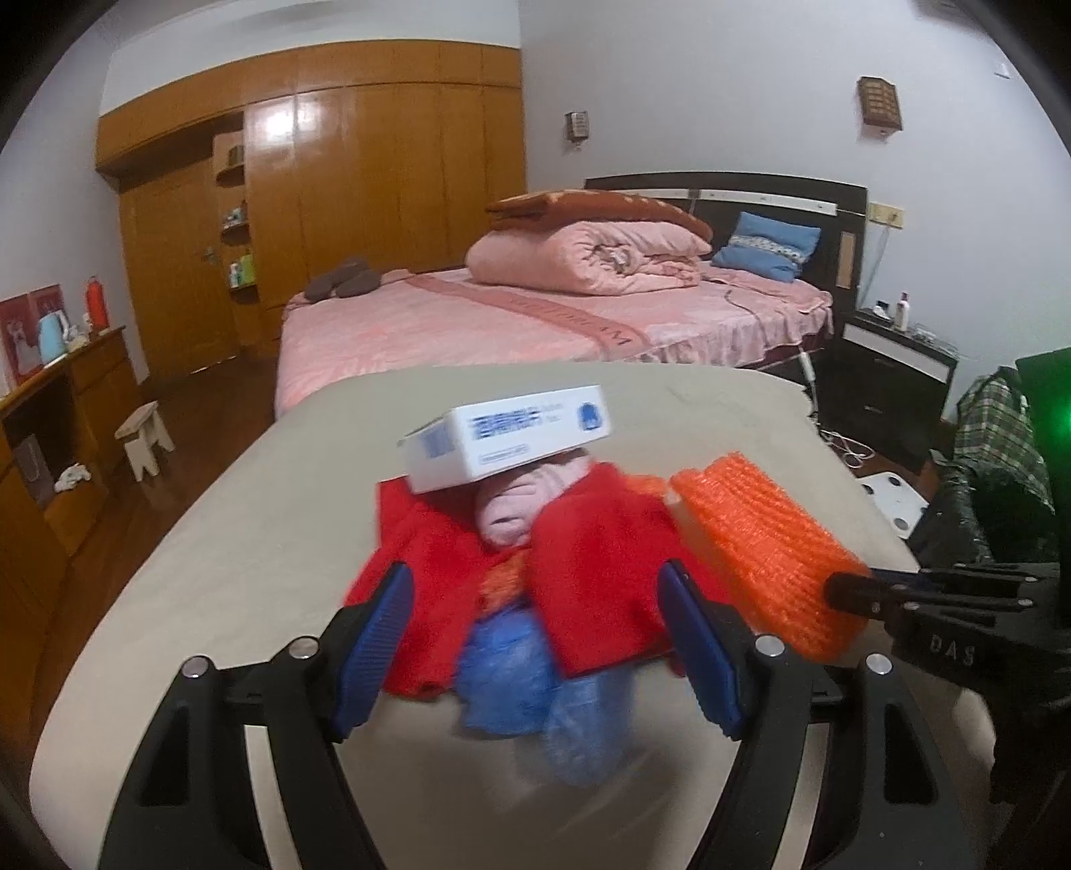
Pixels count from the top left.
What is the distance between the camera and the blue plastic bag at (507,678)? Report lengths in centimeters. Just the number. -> 11.5
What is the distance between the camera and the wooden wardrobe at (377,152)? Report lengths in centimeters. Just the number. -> 226.0
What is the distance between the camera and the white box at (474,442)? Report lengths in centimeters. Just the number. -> 16.9
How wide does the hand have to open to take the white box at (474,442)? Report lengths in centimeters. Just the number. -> 3.0
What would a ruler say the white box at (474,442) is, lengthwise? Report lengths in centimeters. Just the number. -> 11.5
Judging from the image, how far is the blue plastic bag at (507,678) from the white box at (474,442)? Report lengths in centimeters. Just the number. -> 9.4
